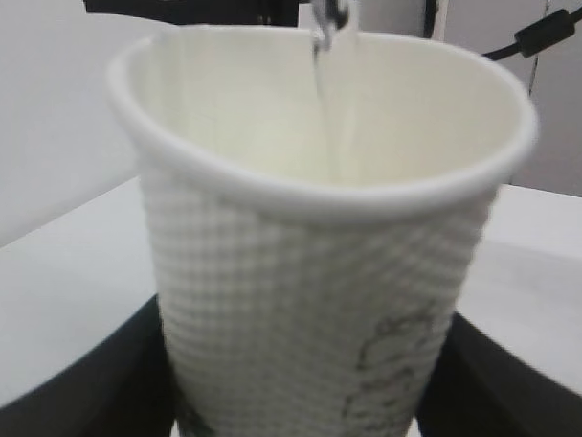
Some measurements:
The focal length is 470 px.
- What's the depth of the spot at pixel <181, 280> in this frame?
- About 7.4 cm.
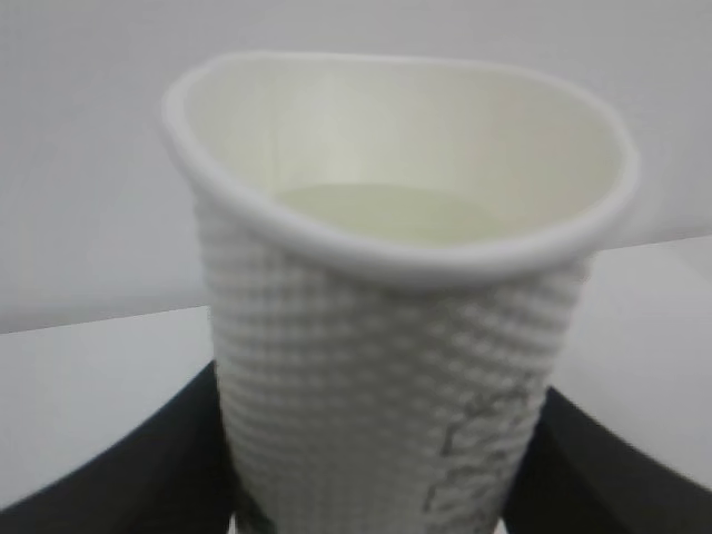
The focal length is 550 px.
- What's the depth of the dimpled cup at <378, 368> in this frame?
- About 6.3 cm.
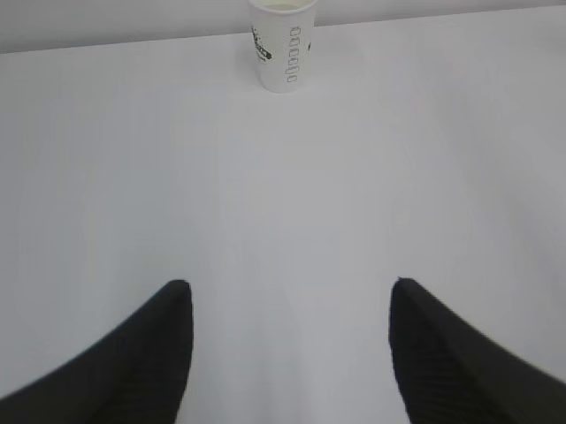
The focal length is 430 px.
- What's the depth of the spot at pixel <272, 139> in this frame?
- About 50.2 cm.
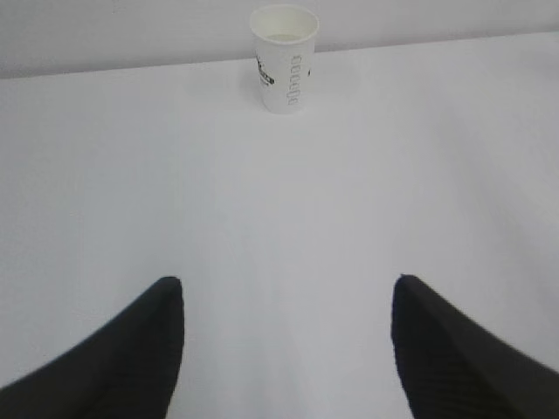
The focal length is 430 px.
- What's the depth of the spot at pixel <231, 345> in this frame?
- About 38.0 cm.
